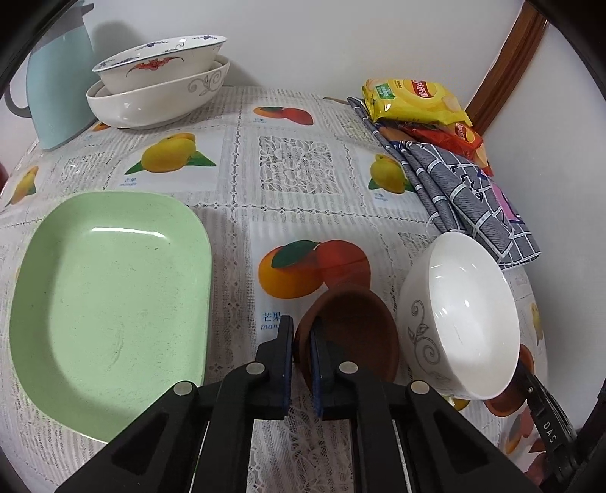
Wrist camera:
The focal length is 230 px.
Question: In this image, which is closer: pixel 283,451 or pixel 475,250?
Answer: Pixel 283,451.

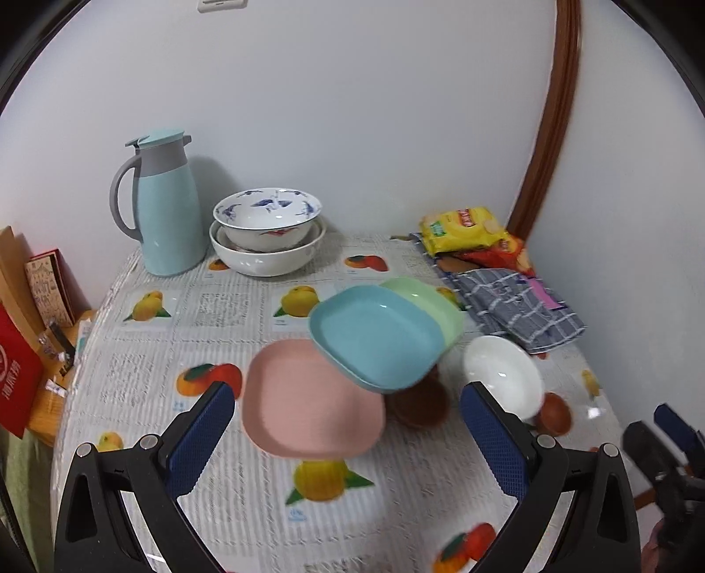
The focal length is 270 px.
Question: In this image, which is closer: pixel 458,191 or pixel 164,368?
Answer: Pixel 164,368.

